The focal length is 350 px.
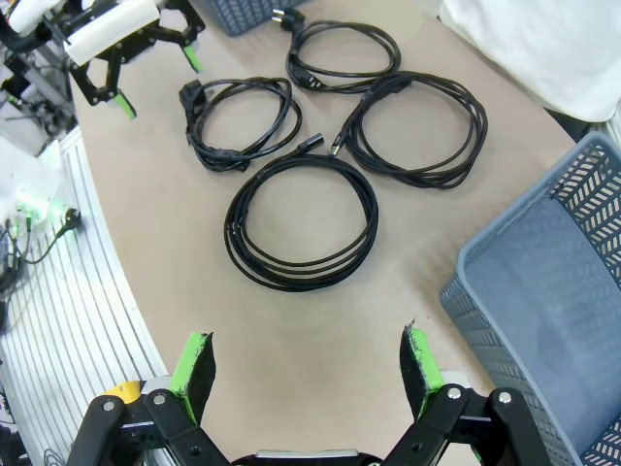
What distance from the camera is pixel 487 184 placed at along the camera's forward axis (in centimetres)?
37.4

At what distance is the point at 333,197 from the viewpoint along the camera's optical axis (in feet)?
1.307

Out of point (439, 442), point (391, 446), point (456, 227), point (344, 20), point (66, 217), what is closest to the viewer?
point (439, 442)

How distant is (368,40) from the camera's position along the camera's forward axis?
464 millimetres

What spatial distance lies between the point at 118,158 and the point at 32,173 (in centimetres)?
33.6

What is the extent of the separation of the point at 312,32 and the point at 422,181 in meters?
0.282

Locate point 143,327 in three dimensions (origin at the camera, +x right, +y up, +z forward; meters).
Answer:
(-0.288, -0.150, 0.544)

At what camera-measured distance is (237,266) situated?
381 millimetres

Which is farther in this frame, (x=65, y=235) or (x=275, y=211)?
(x=65, y=235)

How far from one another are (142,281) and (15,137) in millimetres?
2077

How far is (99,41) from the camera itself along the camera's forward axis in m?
0.197

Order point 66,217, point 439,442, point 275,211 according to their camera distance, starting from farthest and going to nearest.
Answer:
point 66,217 → point 275,211 → point 439,442

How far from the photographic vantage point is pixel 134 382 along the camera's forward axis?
0.482 m

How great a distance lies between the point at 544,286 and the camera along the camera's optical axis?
32.6 cm

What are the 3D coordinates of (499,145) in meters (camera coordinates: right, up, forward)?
(0.236, 0.119, 0.384)

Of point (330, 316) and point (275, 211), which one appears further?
point (275, 211)

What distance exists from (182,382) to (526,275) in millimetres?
364

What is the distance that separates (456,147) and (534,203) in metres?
0.122

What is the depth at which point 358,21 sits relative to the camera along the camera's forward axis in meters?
0.480

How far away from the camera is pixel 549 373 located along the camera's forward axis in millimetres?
299

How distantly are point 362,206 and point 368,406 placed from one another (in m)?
0.215

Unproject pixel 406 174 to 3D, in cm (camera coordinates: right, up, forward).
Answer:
(10.7, 7.4, 37.9)
